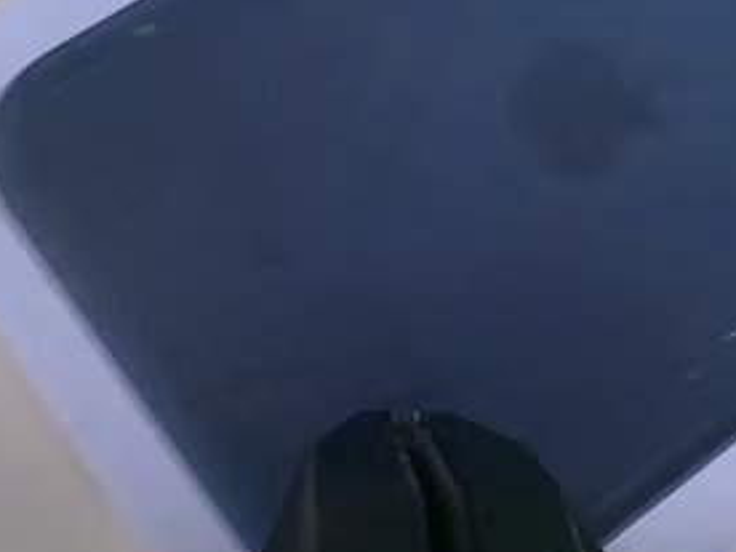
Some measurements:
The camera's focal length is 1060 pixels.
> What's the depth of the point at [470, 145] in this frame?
4.3 in.
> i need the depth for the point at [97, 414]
3.7 in.
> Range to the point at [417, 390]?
3.9 in.
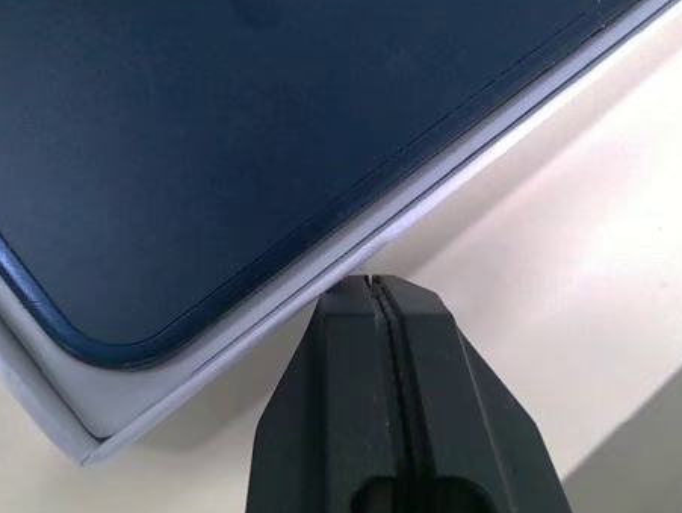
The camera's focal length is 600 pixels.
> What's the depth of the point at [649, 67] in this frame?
5.2 in.
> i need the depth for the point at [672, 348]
5.1 in.
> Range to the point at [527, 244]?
4.9 in.
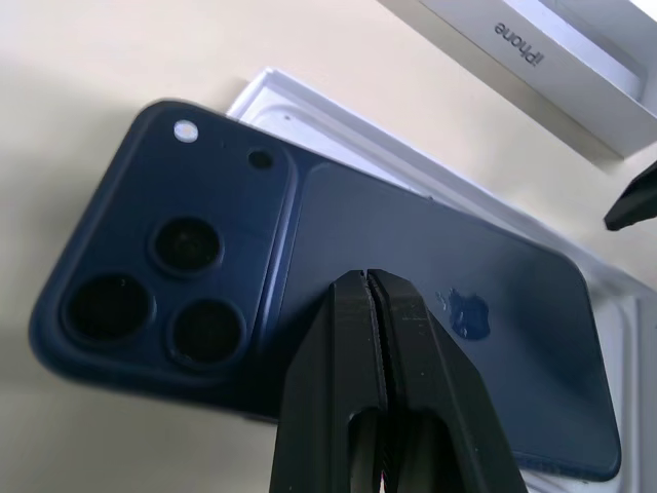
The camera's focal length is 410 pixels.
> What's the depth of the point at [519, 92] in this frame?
8.4 in.
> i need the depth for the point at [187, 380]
3.0 in.
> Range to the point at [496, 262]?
4.9 in.
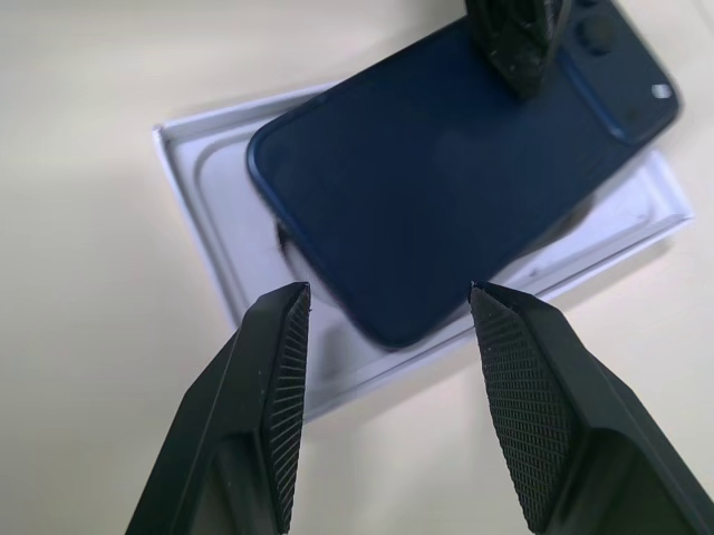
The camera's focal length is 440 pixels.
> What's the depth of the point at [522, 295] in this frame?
3.3 in.
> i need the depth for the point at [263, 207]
5.4 in.
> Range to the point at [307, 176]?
5.0 in.
